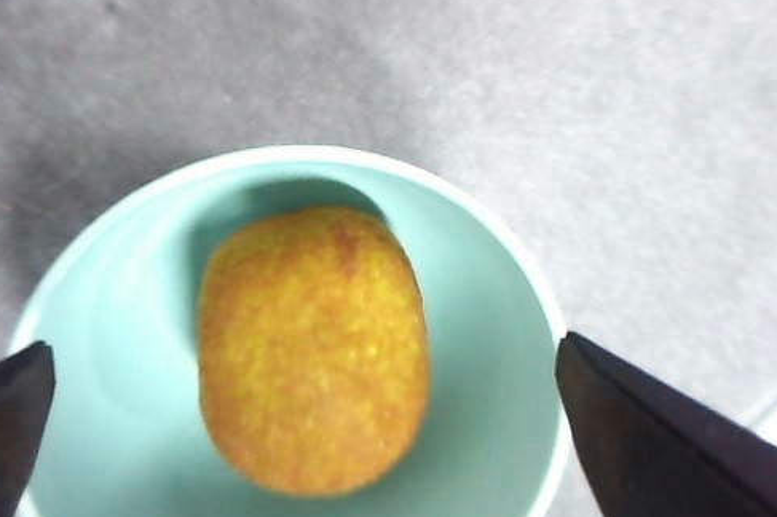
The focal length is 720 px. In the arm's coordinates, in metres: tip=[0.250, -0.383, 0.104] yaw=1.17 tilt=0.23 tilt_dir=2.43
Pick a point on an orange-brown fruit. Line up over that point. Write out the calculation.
Orange-brown fruit: pixel (313, 347)
Going straight down, the gripper lands at: (301, 294)
Offset right in the picture ≈ 0.002 m
Offset up in the picture ≈ -0.011 m
Picture right, in the arm's axes = (cos(yaw), sin(yaw)) = (cos(1.17), sin(1.17)) = (0.390, 0.921)
Picture up, in the arm's axes = (-sin(yaw), cos(yaw)) = (-0.921, 0.390)
Move = offset right × picture right + offset up × picture up = 0.002 × (0.390, 0.921) + (-0.011) × (-0.921, 0.390) = (0.011, -0.002) m
New position = tip + move = (0.250, -0.383) + (0.011, -0.002) = (0.261, -0.385) m
Distance to move = √(0.011² + (-0.002)²) = 0.011 m
Lined up before the move (within 0.02 m)? 0.011 < 0.02, so yes
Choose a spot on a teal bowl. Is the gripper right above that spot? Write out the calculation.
Teal bowl: pixel (123, 327)
Going straight down, the gripper lands at: (301, 294)
Offset right in the picture ≈ -0.044 m
Offset up in the picture ≈ -0.016 m
Picture right, in the arm's axes = (cos(yaw), sin(yaw)) = (cos(1.17), sin(1.17)) = (0.390, 0.921)
Picture up, in the arm's axes = (-sin(yaw), cos(yaw)) = (-0.921, 0.390)
Move = offset right × picture right + offset up × picture up = -0.044 × (0.390, 0.921) + (-0.016) × (-0.921, 0.390) = (-0.002, -0.047) m
New position = tip + move = (0.250, -0.383) + (-0.002, -0.047) = (0.248, -0.430) m
Distance to move = √((-0.002)² + (-0.047)²) = 0.047 m
Lined up (within 0.02 m)? 0.047 ≥ 0.02, so no
